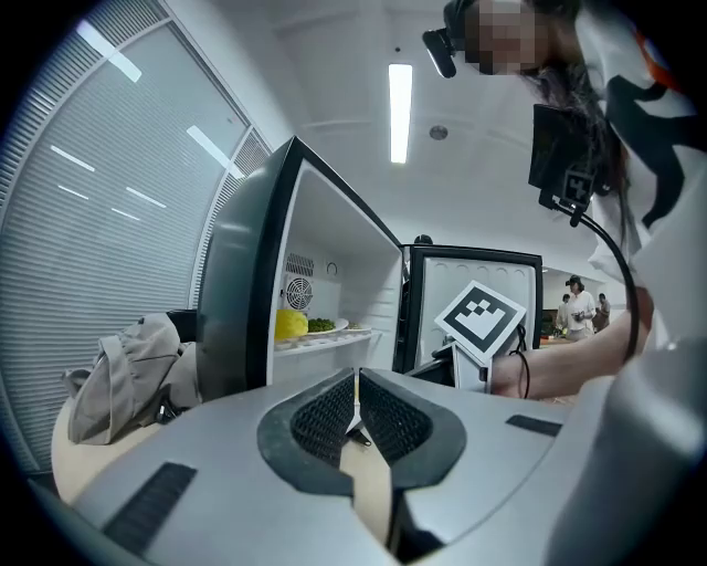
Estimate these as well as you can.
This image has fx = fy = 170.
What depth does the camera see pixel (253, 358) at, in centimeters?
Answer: Around 13.3cm.
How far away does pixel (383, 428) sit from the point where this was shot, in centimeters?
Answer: 7.6cm from the camera.
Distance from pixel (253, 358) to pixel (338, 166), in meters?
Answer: They're about 3.327m apart.
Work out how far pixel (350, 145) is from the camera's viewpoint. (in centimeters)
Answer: 218.3cm, roughly.
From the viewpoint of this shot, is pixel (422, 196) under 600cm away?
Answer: yes
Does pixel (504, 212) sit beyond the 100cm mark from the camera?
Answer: yes
